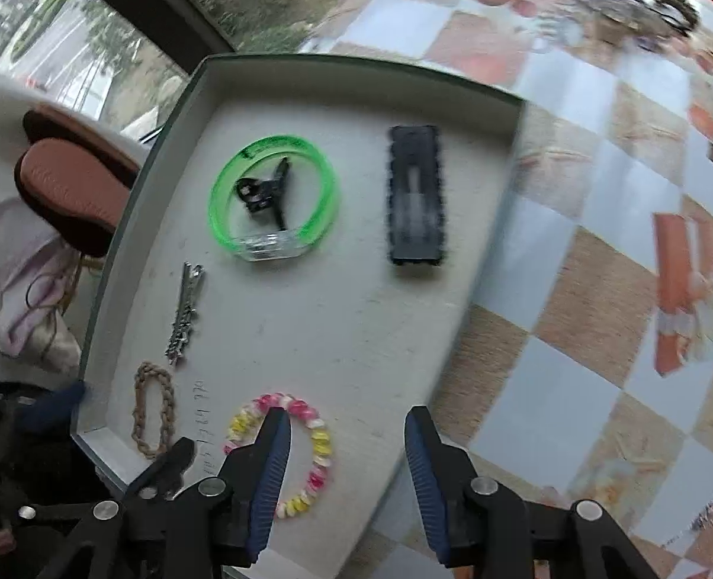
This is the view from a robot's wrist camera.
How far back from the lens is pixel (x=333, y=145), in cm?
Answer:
20.4 centimeters
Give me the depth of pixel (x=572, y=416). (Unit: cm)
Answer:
15.5 centimeters
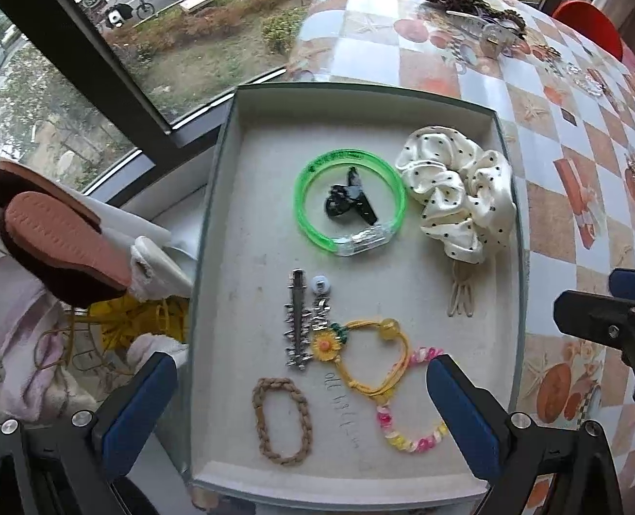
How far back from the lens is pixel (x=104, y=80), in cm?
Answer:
37.1 centimeters
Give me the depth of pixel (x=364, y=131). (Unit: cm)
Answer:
22.3 centimeters
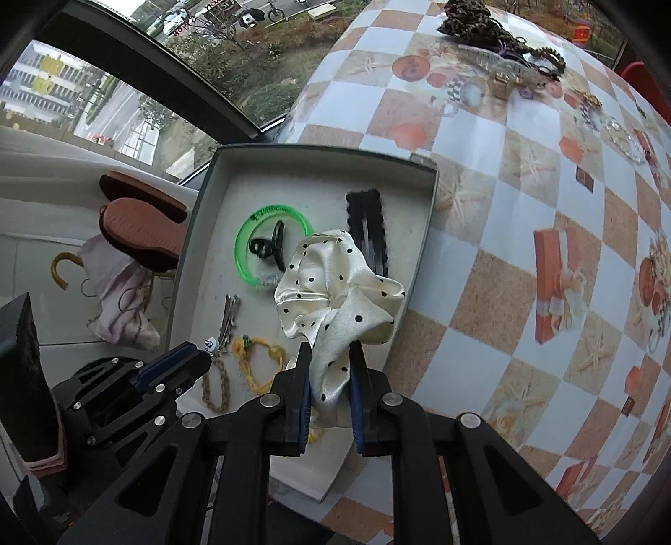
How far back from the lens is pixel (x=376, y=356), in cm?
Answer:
19.6 centimeters
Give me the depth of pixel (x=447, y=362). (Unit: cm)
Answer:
18.1 centimeters
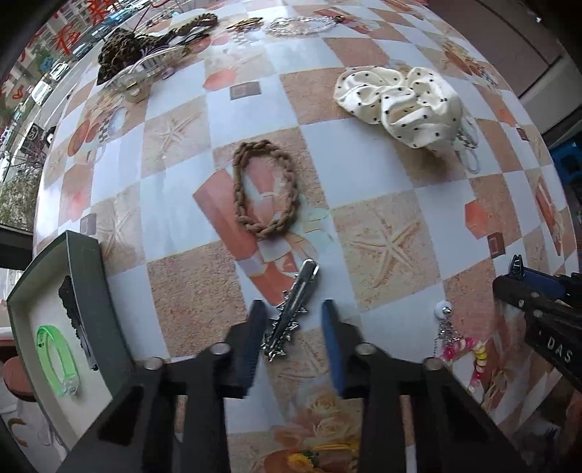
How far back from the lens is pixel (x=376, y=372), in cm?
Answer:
6.5 centimeters
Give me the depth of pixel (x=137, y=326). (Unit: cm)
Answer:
12.4 centimeters
